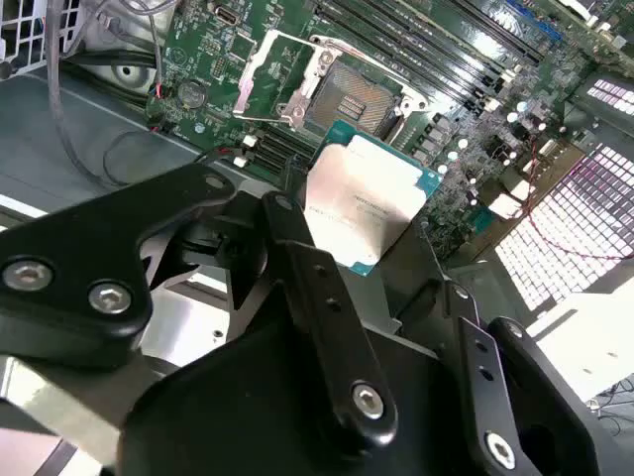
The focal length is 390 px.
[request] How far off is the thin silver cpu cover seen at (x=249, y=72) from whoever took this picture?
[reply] 9.5in.
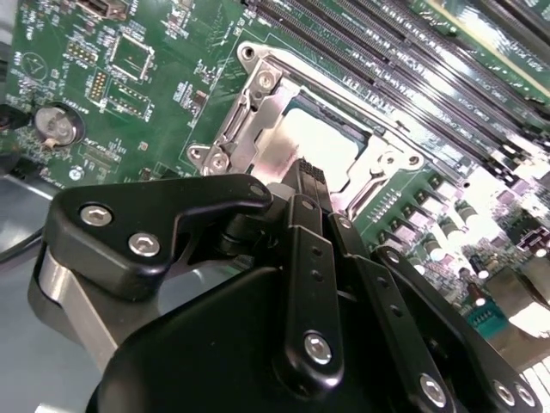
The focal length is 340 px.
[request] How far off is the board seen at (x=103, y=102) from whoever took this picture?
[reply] 6.5in.
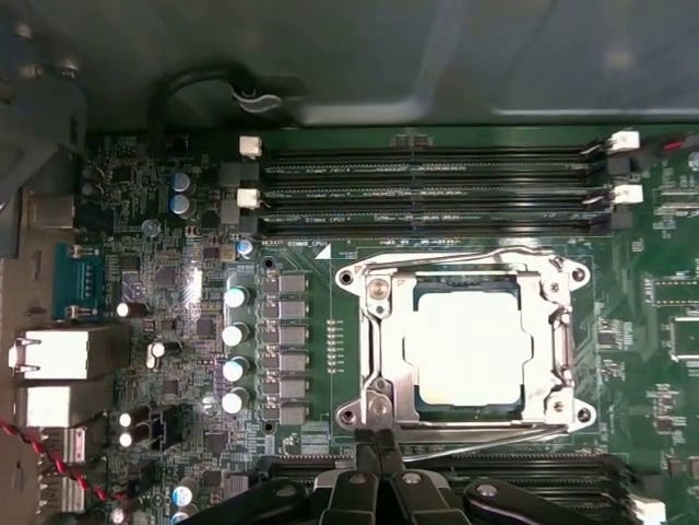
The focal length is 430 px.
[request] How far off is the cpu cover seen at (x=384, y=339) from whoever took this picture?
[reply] 6.7in.
